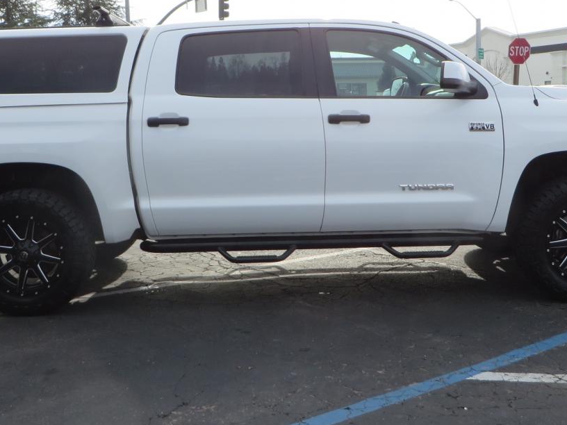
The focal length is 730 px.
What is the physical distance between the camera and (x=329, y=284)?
237 inches

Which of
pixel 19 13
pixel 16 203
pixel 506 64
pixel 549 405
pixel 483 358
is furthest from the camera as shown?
pixel 506 64

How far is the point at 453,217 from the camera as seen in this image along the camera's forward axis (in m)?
5.10

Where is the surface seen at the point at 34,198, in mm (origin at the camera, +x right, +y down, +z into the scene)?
(-1710, -98, 4956)

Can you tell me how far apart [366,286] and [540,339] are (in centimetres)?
167

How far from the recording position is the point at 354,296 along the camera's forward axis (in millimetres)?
5609

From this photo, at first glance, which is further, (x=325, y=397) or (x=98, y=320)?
(x=98, y=320)

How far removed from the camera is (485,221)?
5.12m

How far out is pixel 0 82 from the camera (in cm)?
501

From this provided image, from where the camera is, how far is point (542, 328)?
4.74 m

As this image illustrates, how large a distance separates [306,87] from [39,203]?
6.59ft

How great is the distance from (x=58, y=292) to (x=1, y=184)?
0.88 metres

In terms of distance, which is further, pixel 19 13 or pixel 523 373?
pixel 19 13

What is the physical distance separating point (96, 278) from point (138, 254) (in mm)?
1161

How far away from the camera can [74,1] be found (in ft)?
129

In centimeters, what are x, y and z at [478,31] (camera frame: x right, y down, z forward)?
(1094, -1017, 4065)

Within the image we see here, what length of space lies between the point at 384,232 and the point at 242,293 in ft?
4.31

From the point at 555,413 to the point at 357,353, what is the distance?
1.20 metres

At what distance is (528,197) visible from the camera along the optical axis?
533 centimetres

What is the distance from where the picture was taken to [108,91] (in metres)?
4.98

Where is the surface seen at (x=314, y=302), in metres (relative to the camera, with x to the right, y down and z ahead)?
(0.23, 0.67, 5.46)

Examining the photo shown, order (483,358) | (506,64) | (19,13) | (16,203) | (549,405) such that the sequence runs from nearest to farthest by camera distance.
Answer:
1. (549,405)
2. (483,358)
3. (16,203)
4. (19,13)
5. (506,64)

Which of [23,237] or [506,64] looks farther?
[506,64]
